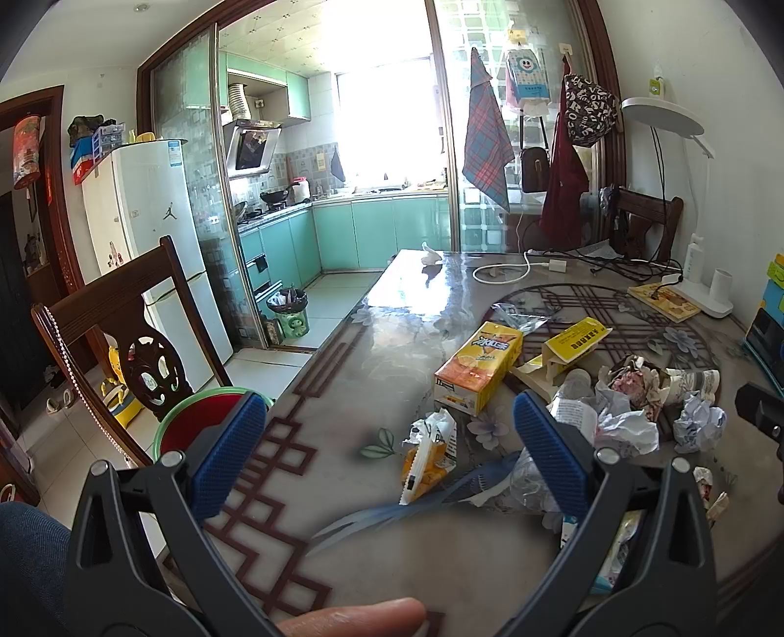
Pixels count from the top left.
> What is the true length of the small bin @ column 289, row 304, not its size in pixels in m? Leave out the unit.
0.34
